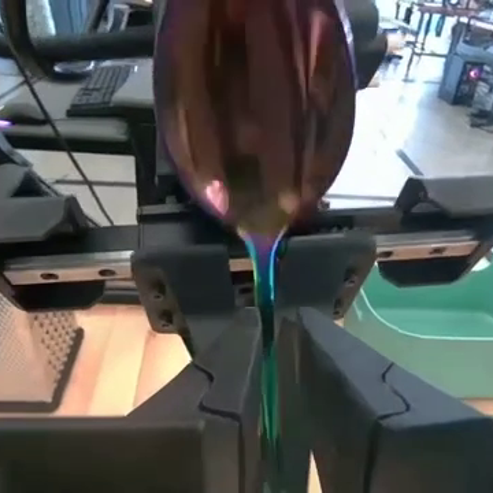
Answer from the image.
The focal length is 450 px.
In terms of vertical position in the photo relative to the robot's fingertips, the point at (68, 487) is further down.
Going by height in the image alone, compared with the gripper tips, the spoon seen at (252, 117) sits higher.
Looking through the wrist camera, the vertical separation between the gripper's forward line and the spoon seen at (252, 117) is 1.9 inches up.
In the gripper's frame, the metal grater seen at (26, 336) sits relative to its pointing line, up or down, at 6.8 inches down.
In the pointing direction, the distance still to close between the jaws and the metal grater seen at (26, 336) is 10.8 inches.
